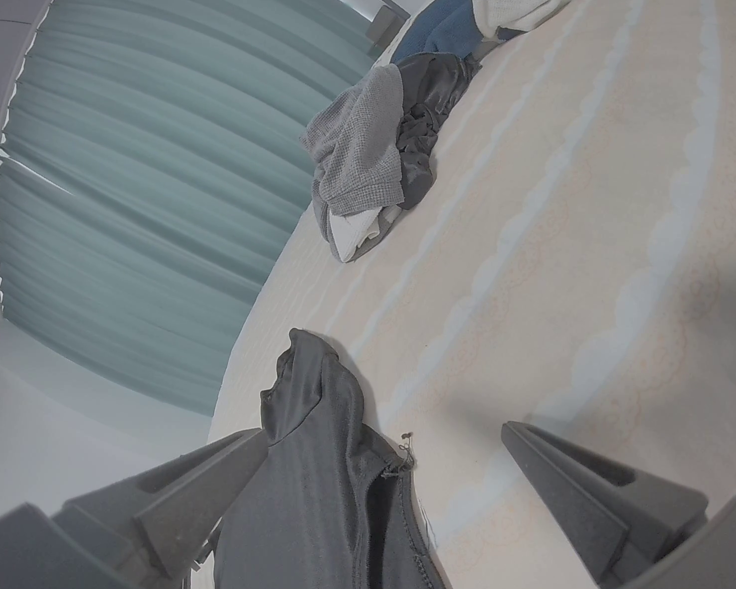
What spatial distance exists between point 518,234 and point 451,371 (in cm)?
8.7

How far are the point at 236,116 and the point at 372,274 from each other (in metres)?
1.478

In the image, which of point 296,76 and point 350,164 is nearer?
point 350,164

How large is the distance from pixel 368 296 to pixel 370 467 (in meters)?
0.155

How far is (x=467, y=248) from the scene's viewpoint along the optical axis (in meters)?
0.164

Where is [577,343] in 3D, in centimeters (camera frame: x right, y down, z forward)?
(8.5, 1.9, 8.5)

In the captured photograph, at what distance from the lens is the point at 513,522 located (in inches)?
2.82

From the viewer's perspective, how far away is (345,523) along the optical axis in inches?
5.10

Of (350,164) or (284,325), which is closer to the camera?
(350,164)

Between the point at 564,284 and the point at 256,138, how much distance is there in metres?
1.581

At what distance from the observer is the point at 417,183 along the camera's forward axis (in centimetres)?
24.0

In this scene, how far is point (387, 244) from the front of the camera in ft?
0.880

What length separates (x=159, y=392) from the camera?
6.189 feet

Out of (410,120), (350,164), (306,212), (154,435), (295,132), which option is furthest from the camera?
(154,435)

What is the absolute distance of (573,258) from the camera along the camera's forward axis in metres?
0.098

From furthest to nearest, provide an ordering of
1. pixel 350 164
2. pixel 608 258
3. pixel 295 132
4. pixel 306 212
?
pixel 295 132 → pixel 306 212 → pixel 350 164 → pixel 608 258

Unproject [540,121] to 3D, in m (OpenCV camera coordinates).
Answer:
(0.125, -0.128, 0.145)

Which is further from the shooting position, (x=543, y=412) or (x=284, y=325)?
(x=284, y=325)

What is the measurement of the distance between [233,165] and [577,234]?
1.610 m

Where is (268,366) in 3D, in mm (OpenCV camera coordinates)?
(-201, 143, 489)

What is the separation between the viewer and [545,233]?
0.117m

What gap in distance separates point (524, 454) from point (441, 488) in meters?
0.059

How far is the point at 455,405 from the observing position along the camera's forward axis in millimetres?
123
